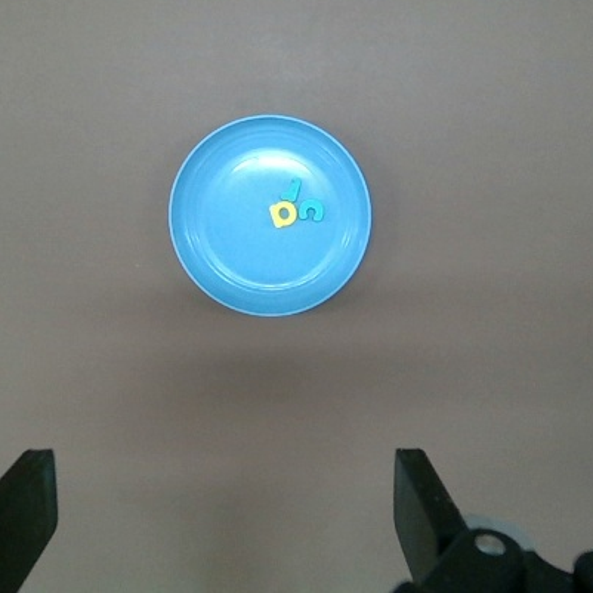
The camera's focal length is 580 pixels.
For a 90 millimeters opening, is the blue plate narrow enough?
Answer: No.
